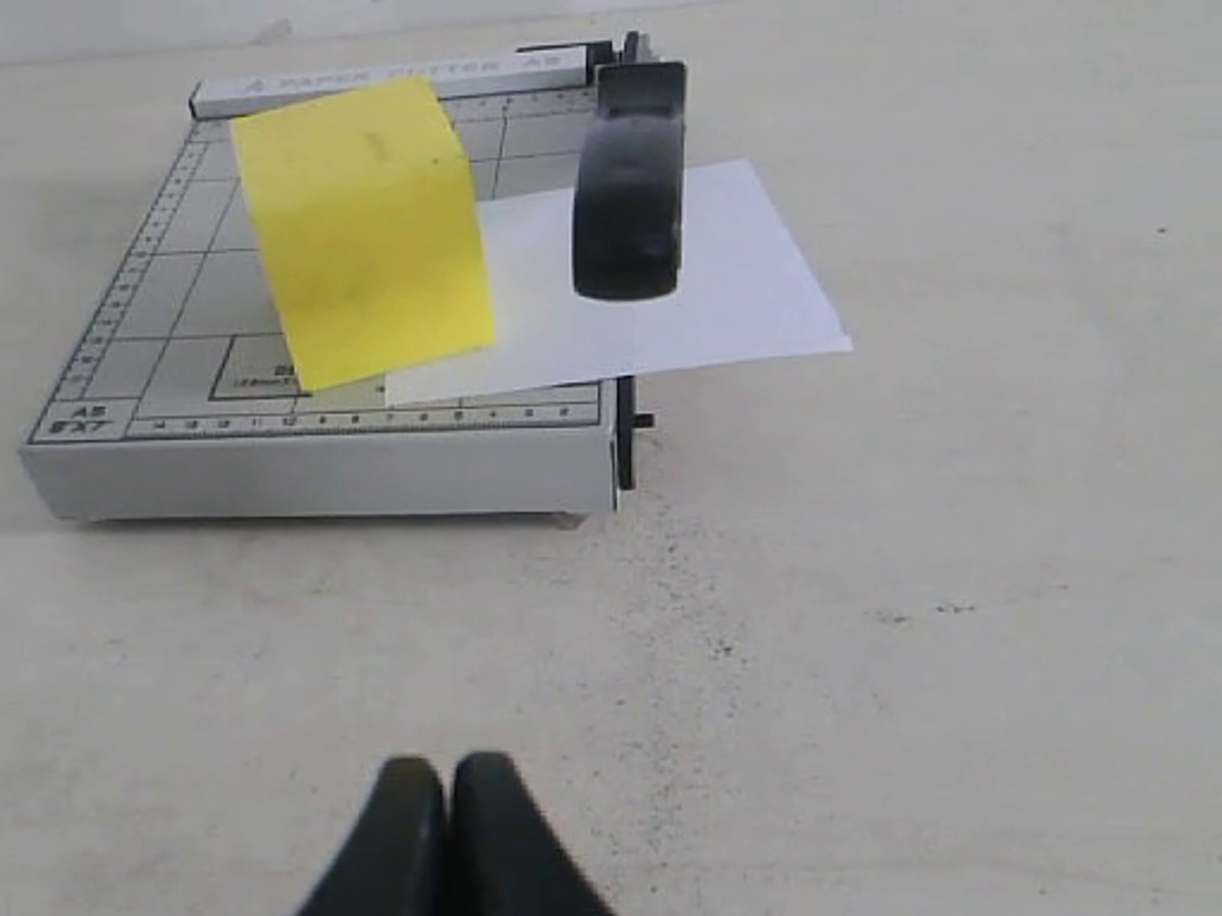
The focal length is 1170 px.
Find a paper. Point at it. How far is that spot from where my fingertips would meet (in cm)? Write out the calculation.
Where the fingertips would meet: at (447, 835), depth ≈ 12.0 cm
Paper: at (357, 178), depth ≈ 31.4 cm
Ahead = object depth − fingertip depth = 31.4 − 12.0 = 19.4 cm
Right of the fingertips ≈ -2.5 cm
Down from the fingertips ≈ -12.4 cm
Distance = √(ahead² + right² + down²) = √(19.4² + (-2.5)² + (-12.4)²) = 23.2 cm
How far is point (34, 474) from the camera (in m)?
0.359
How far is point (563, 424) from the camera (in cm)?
32.4
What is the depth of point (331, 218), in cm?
31.5
